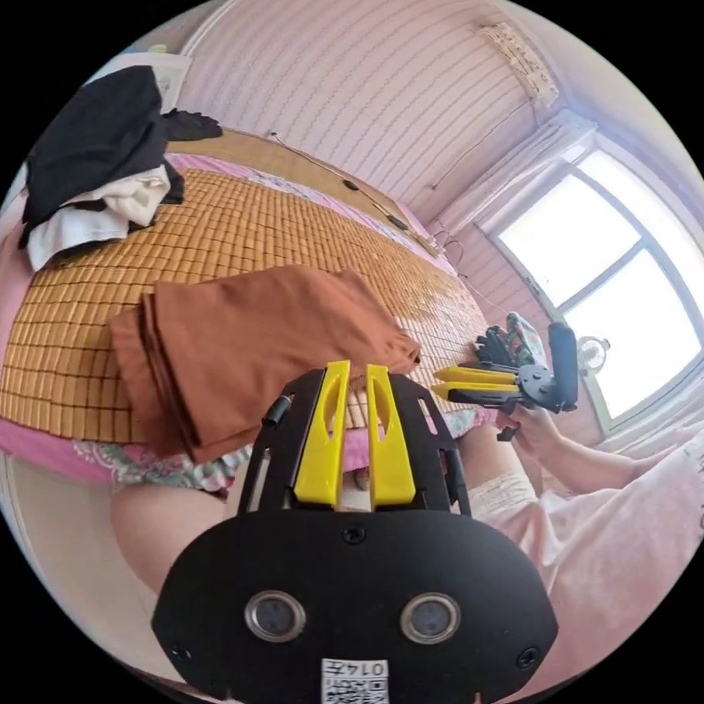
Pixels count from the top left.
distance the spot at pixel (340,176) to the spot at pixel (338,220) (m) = 0.90
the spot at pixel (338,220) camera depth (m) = 0.72
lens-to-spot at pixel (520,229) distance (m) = 1.58
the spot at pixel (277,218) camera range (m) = 0.51
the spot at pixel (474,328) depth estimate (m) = 0.92
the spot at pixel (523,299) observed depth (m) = 1.41
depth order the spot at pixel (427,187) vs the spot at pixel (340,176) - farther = spot at pixel (427,187)
